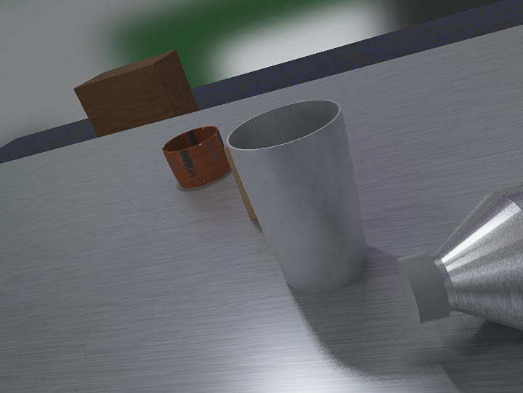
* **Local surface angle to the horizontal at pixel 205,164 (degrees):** 88
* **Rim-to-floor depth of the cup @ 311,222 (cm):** 9.2
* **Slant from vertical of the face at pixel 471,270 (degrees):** 39
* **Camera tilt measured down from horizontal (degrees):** 26
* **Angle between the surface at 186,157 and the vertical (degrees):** 1
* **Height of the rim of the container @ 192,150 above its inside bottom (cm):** 4.0
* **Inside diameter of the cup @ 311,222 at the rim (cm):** 6.4
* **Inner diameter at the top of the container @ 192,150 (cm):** 6.2
